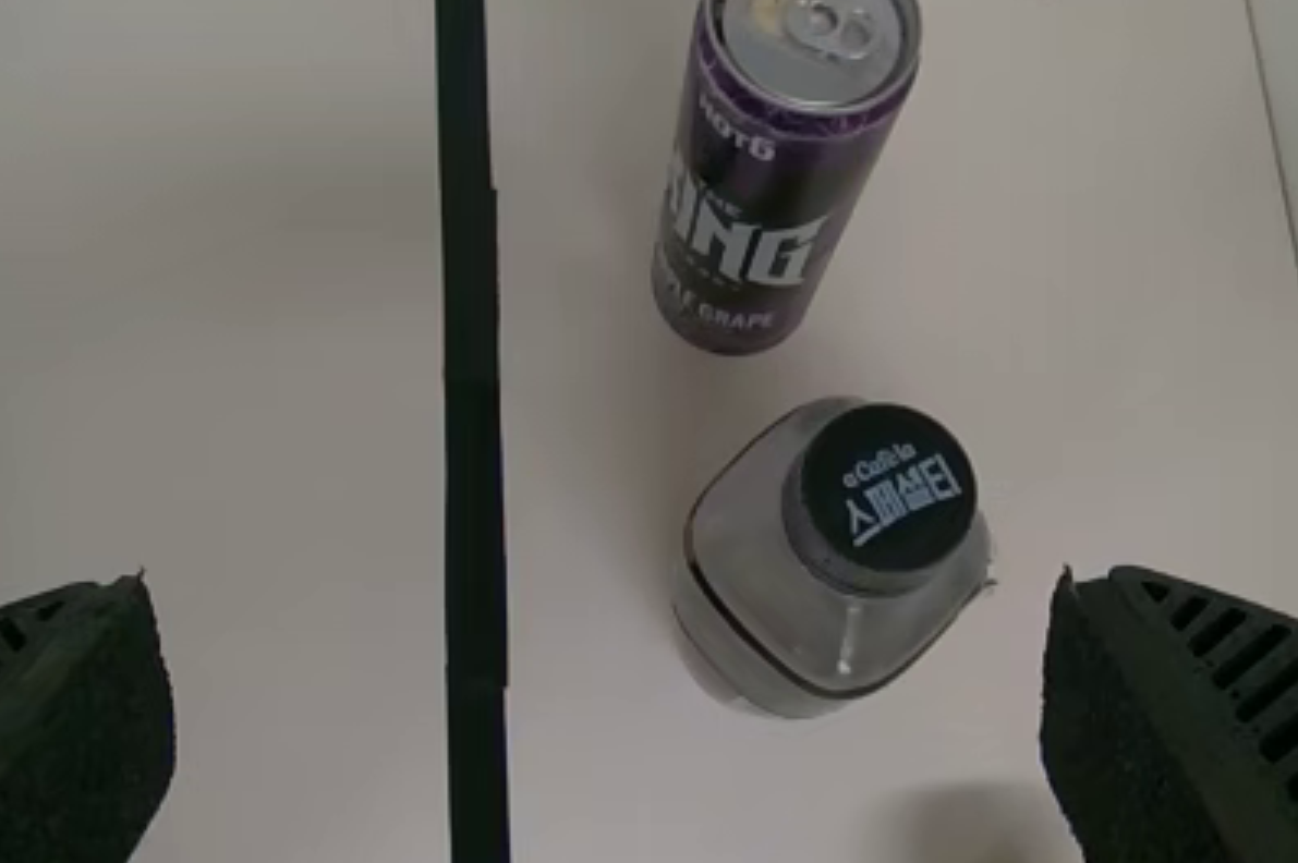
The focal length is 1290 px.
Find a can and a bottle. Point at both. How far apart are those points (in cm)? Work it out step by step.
Can: pixel (809, 21), depth ≈ 31.5 cm
Bottle: pixel (838, 547), depth ≈ 26.8 cm
Gap across the image ≈ 12.9 cm
Depth gap = 31.5 - 26.8 = 4.7 cm
Straight-line distance = √(gap across the image² + depth gap²) = √(12.9² + 4.7²) = 13.7 cm
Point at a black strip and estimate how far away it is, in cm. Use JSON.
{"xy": [475, 544], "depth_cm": 42.7}
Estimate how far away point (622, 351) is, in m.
0.449
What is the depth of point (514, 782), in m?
0.409
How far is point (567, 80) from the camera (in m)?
0.474
